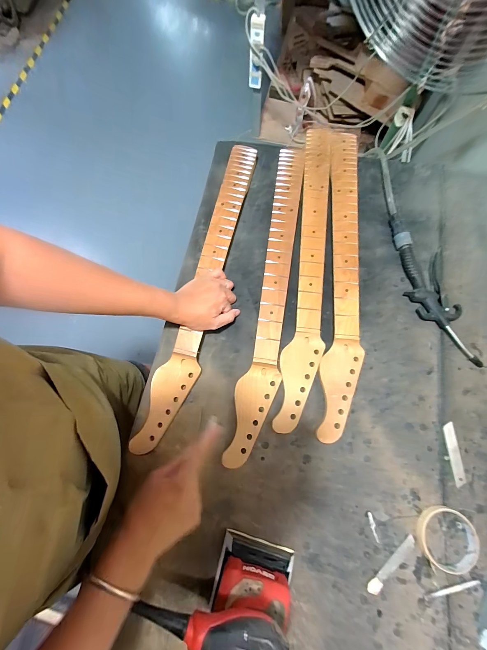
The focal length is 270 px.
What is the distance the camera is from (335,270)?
514 millimetres

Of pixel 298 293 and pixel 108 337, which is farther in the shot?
pixel 108 337

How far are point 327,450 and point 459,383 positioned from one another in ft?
0.878

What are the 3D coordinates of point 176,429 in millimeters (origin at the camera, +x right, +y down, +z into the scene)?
(-119, 185, 470)

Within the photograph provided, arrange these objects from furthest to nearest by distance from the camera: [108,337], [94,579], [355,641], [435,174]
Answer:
[108,337]
[435,174]
[355,641]
[94,579]

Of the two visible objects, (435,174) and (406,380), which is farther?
(435,174)

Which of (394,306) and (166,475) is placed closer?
(166,475)

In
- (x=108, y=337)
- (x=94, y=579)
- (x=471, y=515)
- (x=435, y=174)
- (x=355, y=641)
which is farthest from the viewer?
(x=108, y=337)

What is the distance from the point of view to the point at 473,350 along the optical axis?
483 millimetres

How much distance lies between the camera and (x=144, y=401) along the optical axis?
46.4 cm

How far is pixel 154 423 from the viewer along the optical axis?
0.455 metres

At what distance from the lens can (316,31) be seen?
4.207 feet

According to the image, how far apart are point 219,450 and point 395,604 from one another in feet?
1.091

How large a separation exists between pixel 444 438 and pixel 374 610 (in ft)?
0.909

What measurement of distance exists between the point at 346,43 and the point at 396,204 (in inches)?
58.55

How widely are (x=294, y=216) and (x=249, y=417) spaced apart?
403mm

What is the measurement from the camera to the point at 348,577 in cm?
39.8

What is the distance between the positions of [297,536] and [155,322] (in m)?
0.751

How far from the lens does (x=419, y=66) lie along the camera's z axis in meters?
0.742

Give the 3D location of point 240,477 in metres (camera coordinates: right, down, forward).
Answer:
(-0.006, 0.254, 0.444)

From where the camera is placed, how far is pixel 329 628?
14.91 inches

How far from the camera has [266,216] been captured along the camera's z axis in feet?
1.874

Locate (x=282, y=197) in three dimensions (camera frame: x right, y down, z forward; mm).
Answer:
(82, -269, 559)
